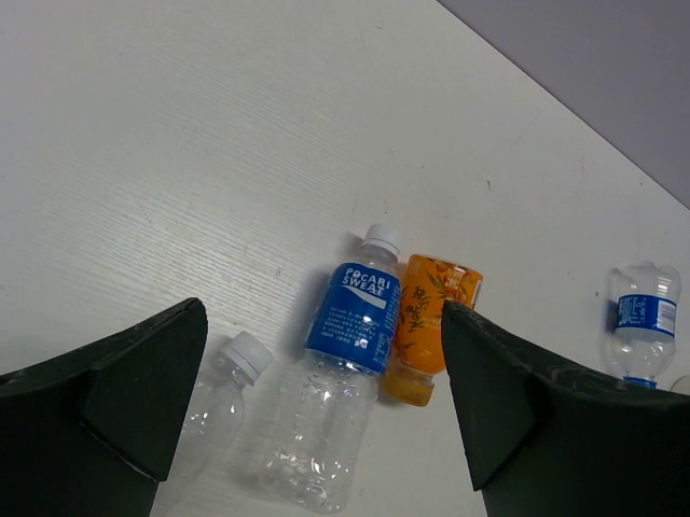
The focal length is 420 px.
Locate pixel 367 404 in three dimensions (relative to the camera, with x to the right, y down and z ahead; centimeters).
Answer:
(2.3, 10.8, 32.2)

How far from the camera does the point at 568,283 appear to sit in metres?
0.494

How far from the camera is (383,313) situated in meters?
0.303

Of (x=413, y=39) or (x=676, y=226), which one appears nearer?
(x=413, y=39)

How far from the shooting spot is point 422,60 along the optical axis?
17.31 inches

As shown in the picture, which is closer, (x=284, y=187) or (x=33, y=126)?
(x=33, y=126)

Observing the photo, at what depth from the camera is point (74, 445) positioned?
0.077 metres

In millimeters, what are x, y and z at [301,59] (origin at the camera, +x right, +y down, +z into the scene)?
(-32, -181, 375)

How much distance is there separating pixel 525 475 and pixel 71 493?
3.40 inches

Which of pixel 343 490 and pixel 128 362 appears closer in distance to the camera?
pixel 128 362

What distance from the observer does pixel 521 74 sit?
0.509 meters

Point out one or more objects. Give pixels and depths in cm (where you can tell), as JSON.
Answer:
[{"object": "orange bottle", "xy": [431, 323], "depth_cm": 32.3}, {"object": "clear bottle", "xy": [356, 323]}]

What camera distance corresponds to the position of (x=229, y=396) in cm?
30.8

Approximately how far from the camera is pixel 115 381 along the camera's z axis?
0.091 meters

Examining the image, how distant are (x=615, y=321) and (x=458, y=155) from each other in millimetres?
298

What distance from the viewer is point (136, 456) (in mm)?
100

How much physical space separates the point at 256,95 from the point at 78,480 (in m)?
0.327

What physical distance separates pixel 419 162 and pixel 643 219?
1.263 ft
